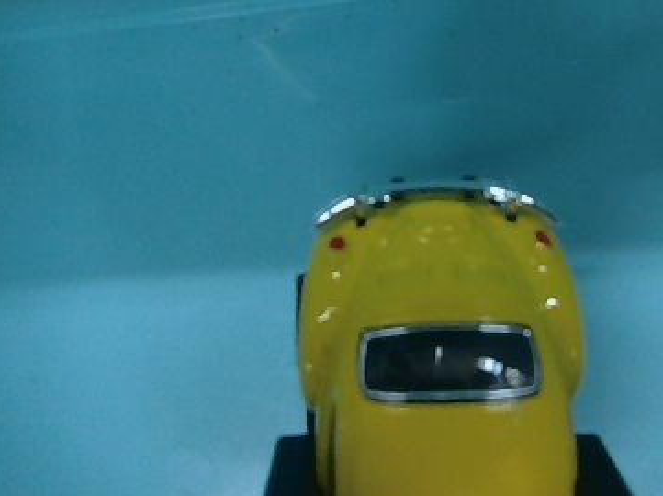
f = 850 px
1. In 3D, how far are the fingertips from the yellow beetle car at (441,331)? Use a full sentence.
Right now, the yellow beetle car at (441,331) is 4.3 cm from the gripper tips.
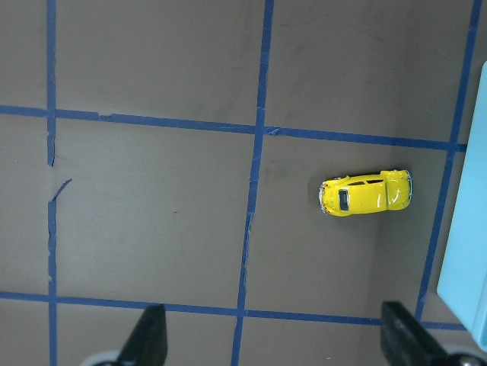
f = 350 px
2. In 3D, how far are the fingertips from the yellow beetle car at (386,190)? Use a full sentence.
Right now, the yellow beetle car at (386,190) is 29.8 cm from the gripper tips.
